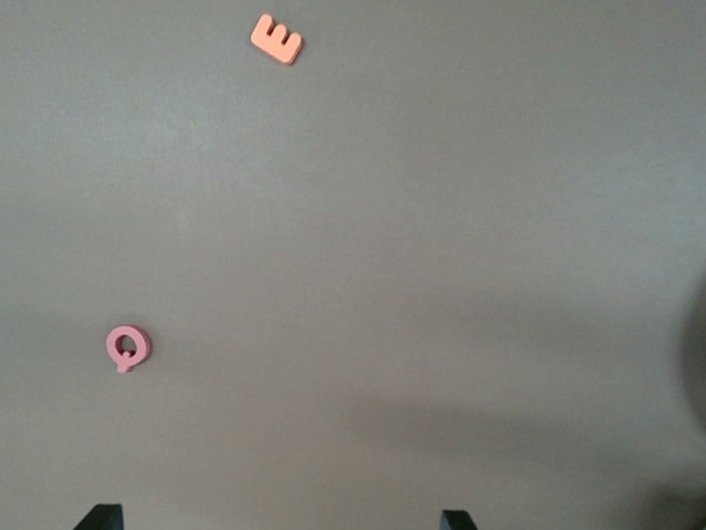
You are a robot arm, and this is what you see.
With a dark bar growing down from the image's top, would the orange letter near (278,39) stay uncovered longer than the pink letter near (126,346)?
no
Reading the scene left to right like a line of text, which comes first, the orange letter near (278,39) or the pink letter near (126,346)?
the pink letter
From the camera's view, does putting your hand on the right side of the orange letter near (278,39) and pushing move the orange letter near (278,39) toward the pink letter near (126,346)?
yes
